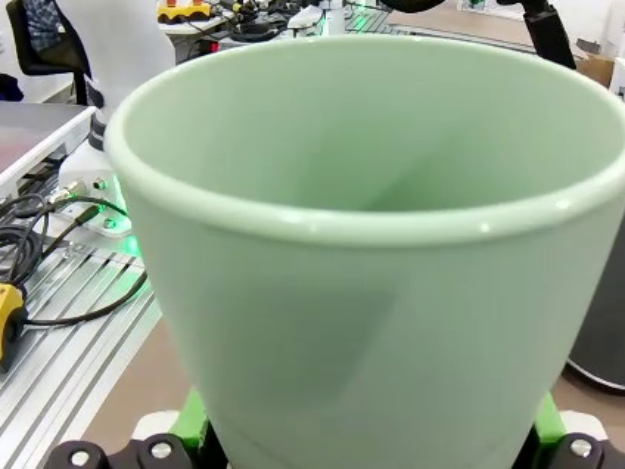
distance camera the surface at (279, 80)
The depth of the surface at (279, 80) is 0.108 m.

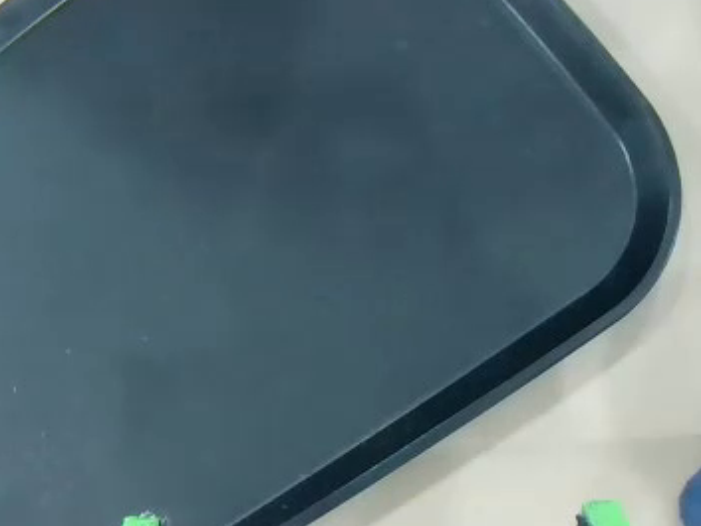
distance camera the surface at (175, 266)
The depth of the surface at (175, 266) is 0.267 m.

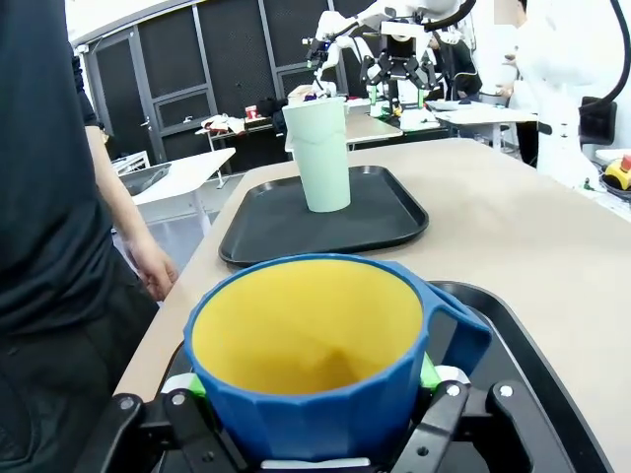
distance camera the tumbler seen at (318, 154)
The depth of the tumbler seen at (318, 154) is 0.478 m.

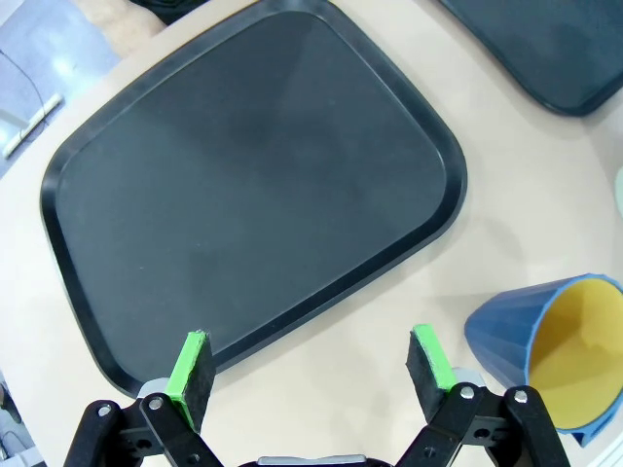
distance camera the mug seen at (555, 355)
The depth of the mug seen at (555, 355) is 0.183 m.

